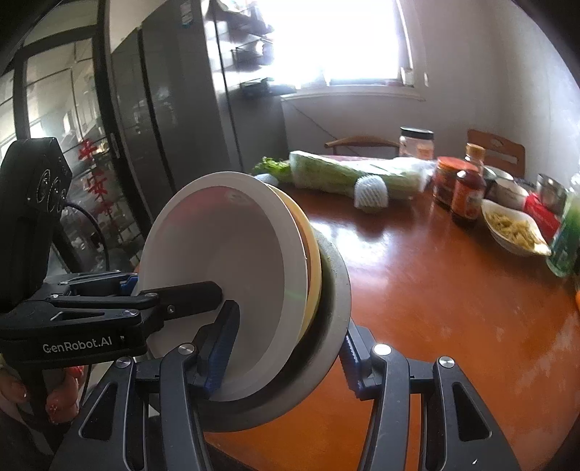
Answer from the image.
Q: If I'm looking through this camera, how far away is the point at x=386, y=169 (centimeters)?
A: The depth is 38.8 centimeters.
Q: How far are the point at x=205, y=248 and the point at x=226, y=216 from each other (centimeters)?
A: About 2.7 centimeters.
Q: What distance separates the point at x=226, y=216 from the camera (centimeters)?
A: About 12.8 centimeters.
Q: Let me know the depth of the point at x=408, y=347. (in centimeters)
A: It's about 18.4 centimeters away.
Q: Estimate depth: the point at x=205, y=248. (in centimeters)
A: It's roughly 13.7 centimeters from the lens.
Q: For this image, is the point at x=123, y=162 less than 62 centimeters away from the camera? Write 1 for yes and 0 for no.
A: 0
